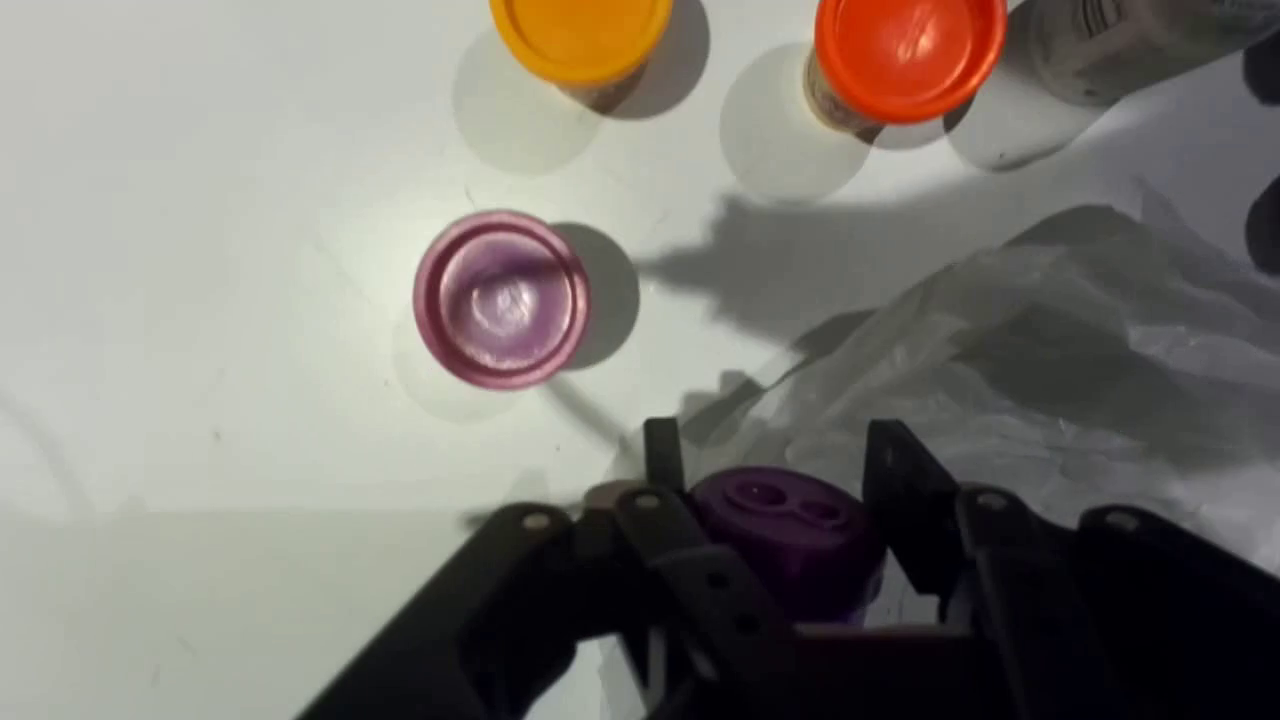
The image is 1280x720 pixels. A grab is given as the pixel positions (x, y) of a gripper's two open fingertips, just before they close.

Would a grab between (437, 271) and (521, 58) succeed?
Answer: No

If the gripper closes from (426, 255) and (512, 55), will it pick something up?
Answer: No

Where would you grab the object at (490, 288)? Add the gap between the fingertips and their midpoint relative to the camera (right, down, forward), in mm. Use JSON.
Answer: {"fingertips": [[513, 186], [527, 414]], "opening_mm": 74, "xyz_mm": [-40, -21, 238]}

